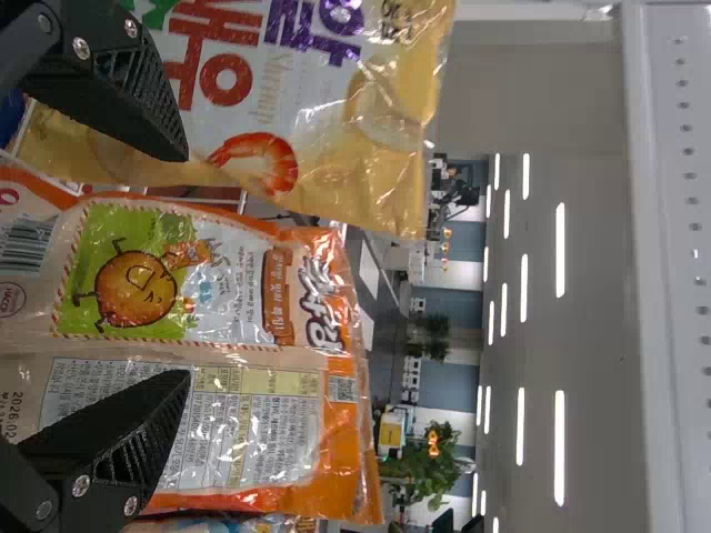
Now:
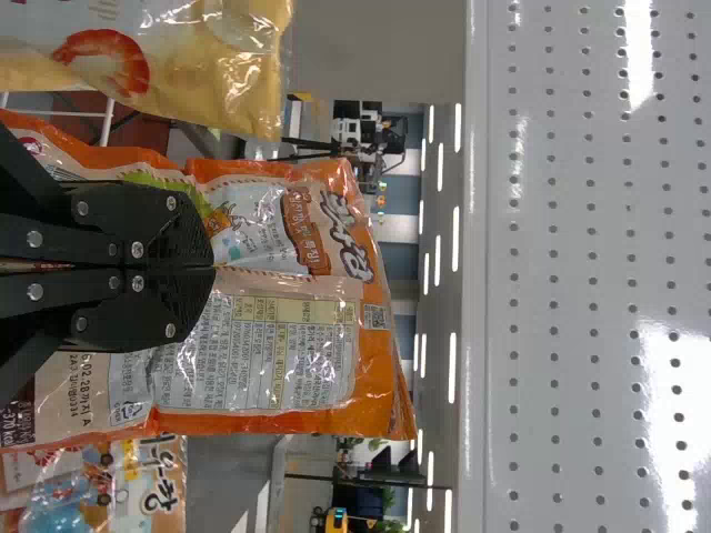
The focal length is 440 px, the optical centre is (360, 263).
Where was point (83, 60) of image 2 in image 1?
[236, 162]
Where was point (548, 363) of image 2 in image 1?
out of view
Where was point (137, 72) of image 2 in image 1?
[286, 172]
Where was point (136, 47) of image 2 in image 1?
[288, 148]
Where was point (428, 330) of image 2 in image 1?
[493, 382]
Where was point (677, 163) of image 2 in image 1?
out of view
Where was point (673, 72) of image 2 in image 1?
out of view
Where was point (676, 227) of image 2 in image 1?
out of view
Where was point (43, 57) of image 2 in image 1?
[201, 159]
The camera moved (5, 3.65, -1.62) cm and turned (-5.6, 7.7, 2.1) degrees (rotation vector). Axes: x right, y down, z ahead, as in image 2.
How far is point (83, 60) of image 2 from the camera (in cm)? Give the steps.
Same point in image 1: (236, 162)
Lens distortion: small
Without the rotation = (236, 162) rotated by (5.6, -7.7, -2.1) degrees = (160, 115)
Shift in x = 160 - 83 = 77 px
Pixels from centre = 160 - 360 = -200 px
Depth = (focal length × move right - pixels from centre × move ahead) / shift = (440 × 5 - (-200) × (-1.62)) / 77 = (2200 - 324) / 77 = 1876 / 77 = 24.4 cm
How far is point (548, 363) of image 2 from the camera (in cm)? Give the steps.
Same point in image 1: out of view, so can't triangulate
Estimated depth ≈ 26.2 cm
